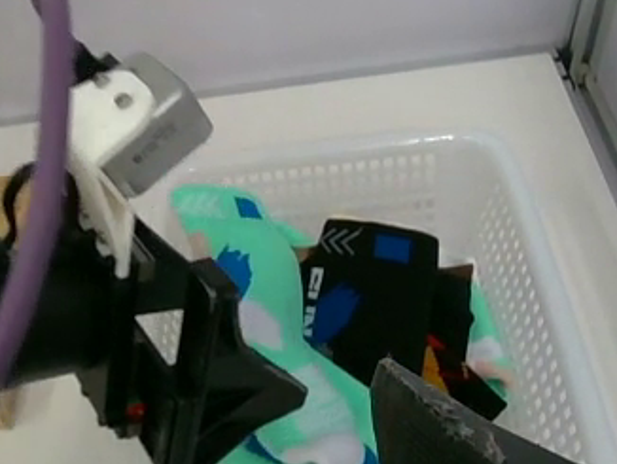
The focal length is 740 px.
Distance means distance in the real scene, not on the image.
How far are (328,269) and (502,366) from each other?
0.428ft

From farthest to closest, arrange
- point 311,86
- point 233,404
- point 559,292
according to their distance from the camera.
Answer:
1. point 311,86
2. point 559,292
3. point 233,404

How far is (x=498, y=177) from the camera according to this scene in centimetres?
55.5

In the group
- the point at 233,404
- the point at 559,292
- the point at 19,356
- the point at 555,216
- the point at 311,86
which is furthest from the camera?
the point at 311,86

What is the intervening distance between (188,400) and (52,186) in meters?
0.099

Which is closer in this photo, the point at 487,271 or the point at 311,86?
the point at 487,271

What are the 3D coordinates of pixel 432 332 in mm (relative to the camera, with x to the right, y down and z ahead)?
(78, 65, 493)

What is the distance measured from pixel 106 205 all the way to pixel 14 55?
1.936ft

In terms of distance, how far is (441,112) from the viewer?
751 mm

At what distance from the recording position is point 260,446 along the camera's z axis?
446mm

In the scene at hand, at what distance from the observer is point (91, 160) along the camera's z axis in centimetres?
24.9

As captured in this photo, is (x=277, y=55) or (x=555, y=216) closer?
(x=555, y=216)

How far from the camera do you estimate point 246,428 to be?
0.328 meters

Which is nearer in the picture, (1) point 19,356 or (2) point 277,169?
(1) point 19,356

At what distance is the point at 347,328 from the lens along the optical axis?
49.1 cm

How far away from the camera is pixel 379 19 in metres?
0.785

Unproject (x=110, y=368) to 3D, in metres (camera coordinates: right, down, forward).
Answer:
(-0.078, 0.054, 0.284)

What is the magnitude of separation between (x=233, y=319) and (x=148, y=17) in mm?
562

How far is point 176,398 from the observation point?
0.277m

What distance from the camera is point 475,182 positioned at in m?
0.579

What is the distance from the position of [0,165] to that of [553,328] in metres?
0.572

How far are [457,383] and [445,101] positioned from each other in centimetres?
35.8

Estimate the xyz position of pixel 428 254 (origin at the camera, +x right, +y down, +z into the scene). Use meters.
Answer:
(0.076, 0.015, 0.496)
